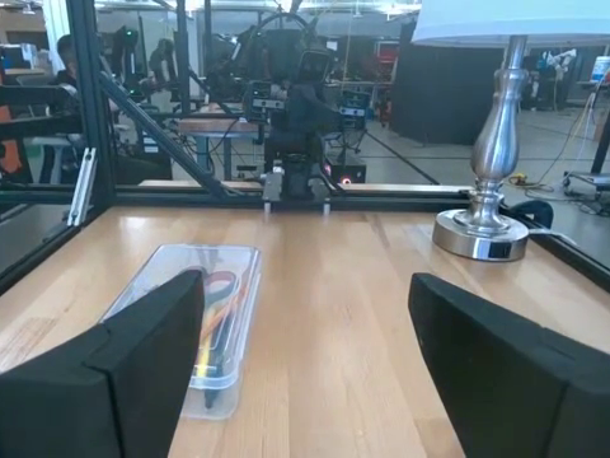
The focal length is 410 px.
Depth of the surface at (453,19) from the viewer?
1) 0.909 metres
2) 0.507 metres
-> 2
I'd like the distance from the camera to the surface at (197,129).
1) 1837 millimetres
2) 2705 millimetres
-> 1
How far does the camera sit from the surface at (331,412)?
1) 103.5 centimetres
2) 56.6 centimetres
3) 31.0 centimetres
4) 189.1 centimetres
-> 3
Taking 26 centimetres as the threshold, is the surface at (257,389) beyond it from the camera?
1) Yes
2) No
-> 1
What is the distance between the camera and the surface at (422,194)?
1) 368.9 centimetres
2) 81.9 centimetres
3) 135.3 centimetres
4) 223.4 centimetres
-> 2
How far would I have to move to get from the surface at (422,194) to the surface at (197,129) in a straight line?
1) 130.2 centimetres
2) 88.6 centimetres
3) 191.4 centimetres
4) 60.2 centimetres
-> 1
